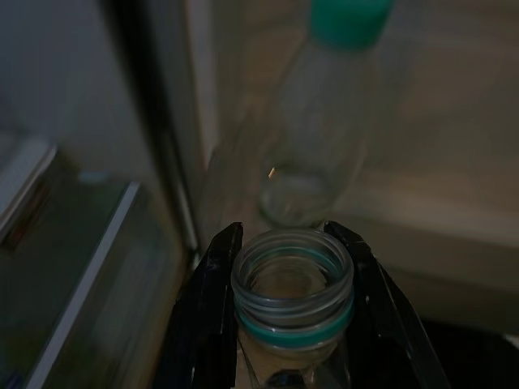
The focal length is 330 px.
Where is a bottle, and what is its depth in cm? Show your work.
Location: (305, 323)
Opposite edges: (235, 309), (353, 309)
Apparent span = 353 - 235 = 118 px
Physical span ≈ 2.6 cm
Depth = focal length × physical span / apparent span = 330 × 2.6 / 118 = 7.3 cm
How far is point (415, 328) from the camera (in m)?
0.068
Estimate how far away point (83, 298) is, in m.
0.316
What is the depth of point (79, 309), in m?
0.314
